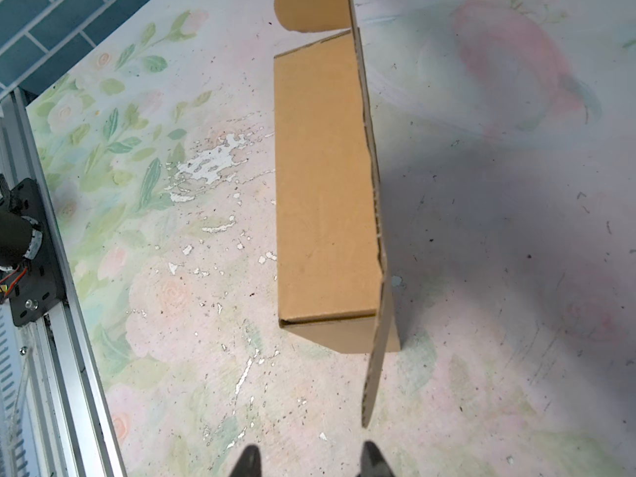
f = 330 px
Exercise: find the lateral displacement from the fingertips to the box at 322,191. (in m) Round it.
right: 0.01
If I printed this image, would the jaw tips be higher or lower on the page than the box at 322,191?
lower
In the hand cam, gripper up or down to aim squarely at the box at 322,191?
up
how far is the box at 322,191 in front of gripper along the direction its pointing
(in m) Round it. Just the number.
0.10
